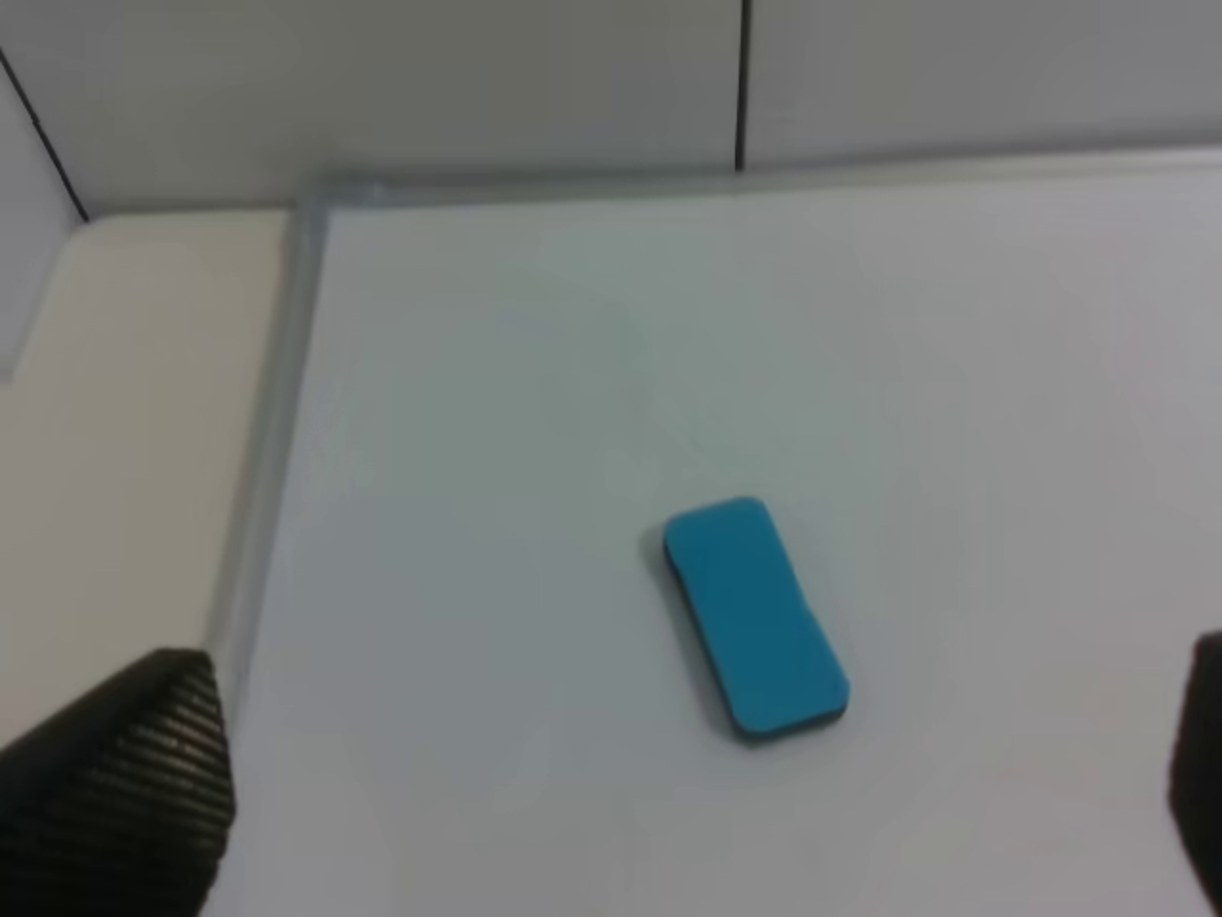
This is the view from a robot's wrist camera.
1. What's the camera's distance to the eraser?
~0.487 m.
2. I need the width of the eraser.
~0.048 m.
